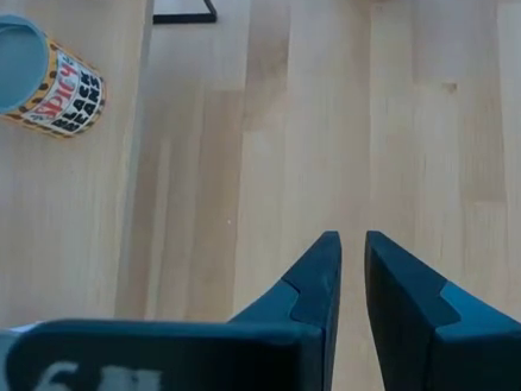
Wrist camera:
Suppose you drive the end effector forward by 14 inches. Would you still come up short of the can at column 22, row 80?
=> Nope.
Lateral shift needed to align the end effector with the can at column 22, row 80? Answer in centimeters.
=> 19.3 centimeters left.
